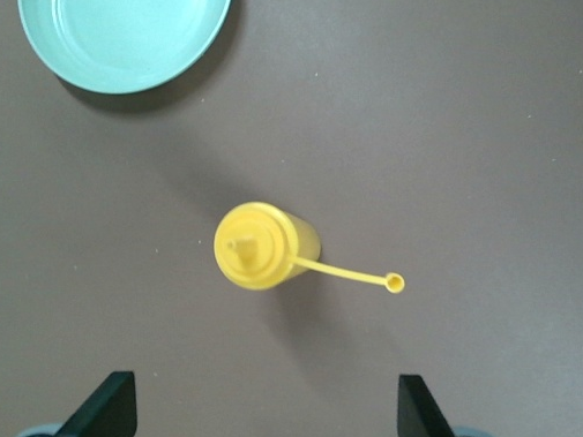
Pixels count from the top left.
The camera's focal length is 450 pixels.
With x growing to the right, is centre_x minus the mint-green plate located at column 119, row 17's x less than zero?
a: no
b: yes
a

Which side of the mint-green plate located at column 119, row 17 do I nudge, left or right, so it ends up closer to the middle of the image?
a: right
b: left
b

